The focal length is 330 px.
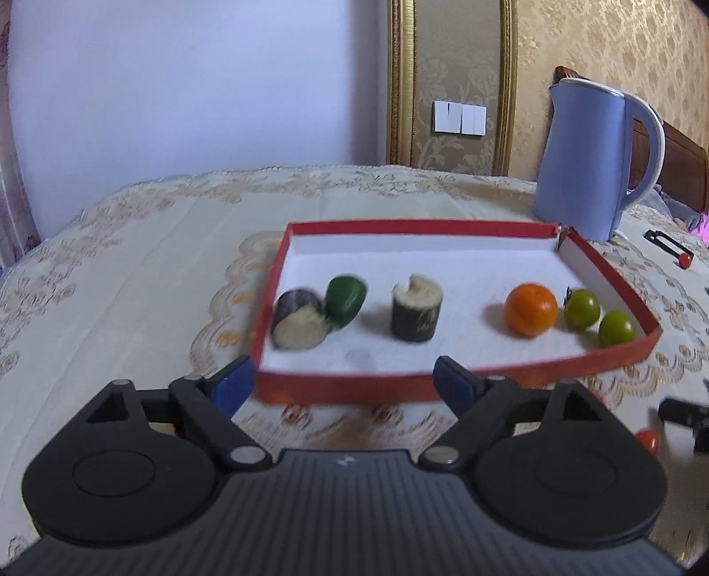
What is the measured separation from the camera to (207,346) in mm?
220

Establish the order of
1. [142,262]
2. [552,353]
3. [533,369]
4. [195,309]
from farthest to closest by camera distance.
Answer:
[142,262] → [195,309] → [552,353] → [533,369]

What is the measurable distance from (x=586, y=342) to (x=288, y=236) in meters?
0.280

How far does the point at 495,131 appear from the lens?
0.847 m

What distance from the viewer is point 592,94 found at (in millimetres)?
297

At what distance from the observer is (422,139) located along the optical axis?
829 mm

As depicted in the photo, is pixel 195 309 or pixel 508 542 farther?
pixel 195 309

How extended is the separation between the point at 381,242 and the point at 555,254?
20.6cm

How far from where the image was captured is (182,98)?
0.717m

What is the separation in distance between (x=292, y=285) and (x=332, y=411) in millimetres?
129

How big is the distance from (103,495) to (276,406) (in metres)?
0.146

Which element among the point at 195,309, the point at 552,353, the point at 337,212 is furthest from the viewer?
the point at 337,212

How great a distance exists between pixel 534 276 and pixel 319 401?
243mm

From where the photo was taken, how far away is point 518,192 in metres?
0.538

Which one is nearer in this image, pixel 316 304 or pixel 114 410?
pixel 114 410

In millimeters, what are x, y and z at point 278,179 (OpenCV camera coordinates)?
(-123, -179, 555)

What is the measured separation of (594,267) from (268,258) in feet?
1.109

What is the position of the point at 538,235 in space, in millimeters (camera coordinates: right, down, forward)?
(214, -52, 326)

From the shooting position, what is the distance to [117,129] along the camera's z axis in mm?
703

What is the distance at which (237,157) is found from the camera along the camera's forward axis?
2.743ft

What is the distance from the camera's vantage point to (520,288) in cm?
22.6

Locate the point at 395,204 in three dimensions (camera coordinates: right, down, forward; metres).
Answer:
(0.066, -0.109, 0.453)
